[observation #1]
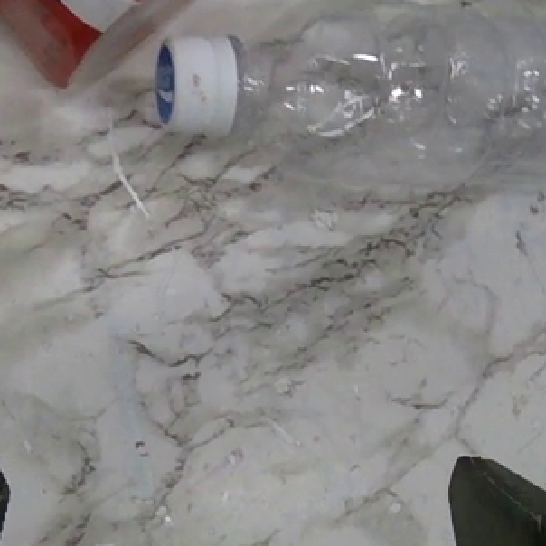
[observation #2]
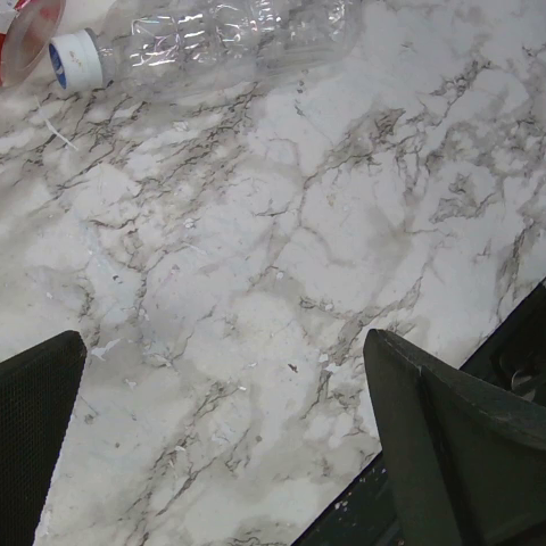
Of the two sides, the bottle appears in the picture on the left.
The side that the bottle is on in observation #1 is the right.
